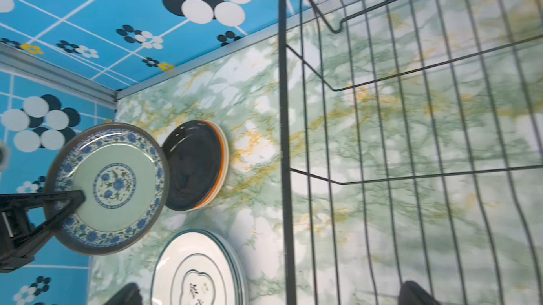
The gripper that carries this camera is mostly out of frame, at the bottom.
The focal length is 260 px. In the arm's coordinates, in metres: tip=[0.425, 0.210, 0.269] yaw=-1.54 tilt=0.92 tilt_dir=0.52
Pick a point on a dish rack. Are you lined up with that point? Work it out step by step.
Dish rack: pixel (453, 65)
Spot straight below the gripper: (381, 260)
Gap right in the picture ≈ 0.102 m
Gap up in the picture ≈ 0.201 m
Picture right, in the arm's axes = (cos(yaw), sin(yaw)) = (cos(-1.54), sin(-1.54)) = (0.031, -1.000)
Picture up, in the arm's axes = (-sin(yaw), cos(yaw)) = (1.000, 0.031)
Move = gap right · picture right + gap up · picture up = 0.102 · (0.031, -1.000) + 0.201 · (1.000, 0.031) = (0.204, -0.096) m
Target = tip + move = (0.425, 0.210) + (0.204, -0.096) = (0.629, 0.114) m
Distance to move = √(0.204² + (-0.096)²) = 0.225 m
Lined up (within 0.02 m)? 0.225 ≥ 0.02, so no
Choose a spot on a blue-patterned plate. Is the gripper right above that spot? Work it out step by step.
Blue-patterned plate: pixel (110, 163)
Spot straight below the gripper: (381, 260)
Gap right in the picture ≈ -0.302 m
Gap up in the picture ≈ 0.108 m
Picture right, in the arm's axes = (cos(yaw), sin(yaw)) = (cos(-1.54), sin(-1.54)) = (0.031, -1.000)
Picture up, in the arm's axes = (-sin(yaw), cos(yaw)) = (1.000, 0.031)
Move = gap right · picture right + gap up · picture up = -0.302 · (0.031, -1.000) + 0.108 · (1.000, 0.031) = (0.099, 0.305) m
Target = tip + move = (0.425, 0.210) + (0.099, 0.305) = (0.524, 0.515) m
Distance to move = √(0.099² + 0.305²) = 0.321 m
Lined up (within 0.02 m)? 0.321 ≥ 0.02, so no
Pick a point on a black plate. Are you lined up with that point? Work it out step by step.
Black plate: pixel (191, 147)
Spot straight below the gripper: (381, 260)
Gap right in the picture ≈ -0.287 m
Gap up in the picture ≈ 0.165 m
Picture right, in the arm's axes = (cos(yaw), sin(yaw)) = (cos(-1.54), sin(-1.54)) = (0.031, -1.000)
Picture up, in the arm's axes = (-sin(yaw), cos(yaw)) = (1.000, 0.031)
Move = gap right · picture right + gap up · picture up = -0.287 · (0.031, -1.000) + 0.165 · (1.000, 0.031) = (0.156, 0.292) m
Target = tip + move = (0.425, 0.210) + (0.156, 0.292) = (0.581, 0.502) m
Distance to move = √(0.156² + 0.292²) = 0.331 m
Lined up (within 0.02 m)? 0.331 ≥ 0.02, so no
